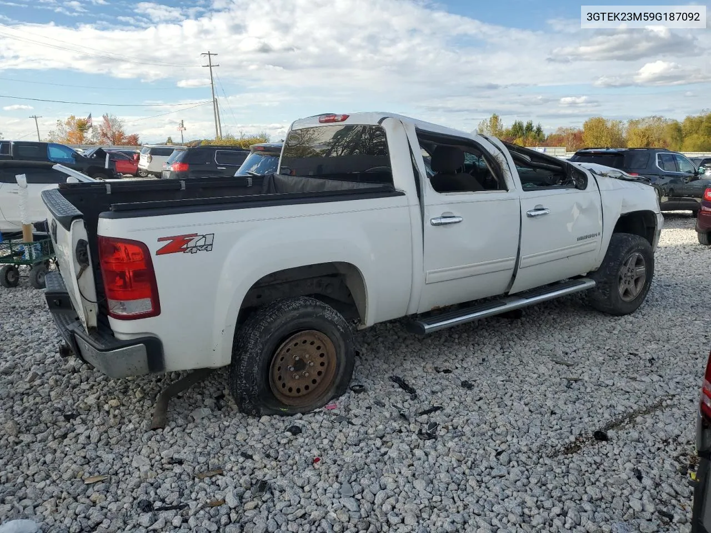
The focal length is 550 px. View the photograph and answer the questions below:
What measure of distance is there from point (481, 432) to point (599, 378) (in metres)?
1.36

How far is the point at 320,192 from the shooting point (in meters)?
3.68

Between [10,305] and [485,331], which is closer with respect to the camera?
[485,331]

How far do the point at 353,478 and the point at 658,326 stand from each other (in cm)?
397

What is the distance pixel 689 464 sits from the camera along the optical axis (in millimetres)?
3180

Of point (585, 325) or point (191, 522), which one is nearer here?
point (191, 522)

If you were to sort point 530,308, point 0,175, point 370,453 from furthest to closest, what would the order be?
point 0,175
point 530,308
point 370,453

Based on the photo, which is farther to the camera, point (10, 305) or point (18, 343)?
point (10, 305)

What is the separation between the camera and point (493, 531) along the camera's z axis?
2.68 m

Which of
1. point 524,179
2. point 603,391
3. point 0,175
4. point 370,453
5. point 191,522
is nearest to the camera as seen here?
point 191,522

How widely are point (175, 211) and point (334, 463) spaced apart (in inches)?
67.8

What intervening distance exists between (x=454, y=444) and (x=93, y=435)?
228 centimetres

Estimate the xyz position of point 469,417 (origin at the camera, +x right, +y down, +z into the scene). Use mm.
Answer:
(779, 1030, 3730)

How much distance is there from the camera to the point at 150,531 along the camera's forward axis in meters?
2.68

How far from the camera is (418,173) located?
4.02 meters

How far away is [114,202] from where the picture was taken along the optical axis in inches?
174

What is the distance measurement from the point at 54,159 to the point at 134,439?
17919mm

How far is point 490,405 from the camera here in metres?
3.92

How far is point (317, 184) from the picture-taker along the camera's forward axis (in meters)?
4.68

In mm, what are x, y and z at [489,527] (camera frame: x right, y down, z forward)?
(658, 1287, 2691)

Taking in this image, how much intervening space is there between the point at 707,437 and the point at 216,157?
56.0 feet

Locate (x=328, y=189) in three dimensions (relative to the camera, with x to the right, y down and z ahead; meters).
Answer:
(-0.23, -0.64, 4.57)

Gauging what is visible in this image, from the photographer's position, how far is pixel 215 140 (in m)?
55.3
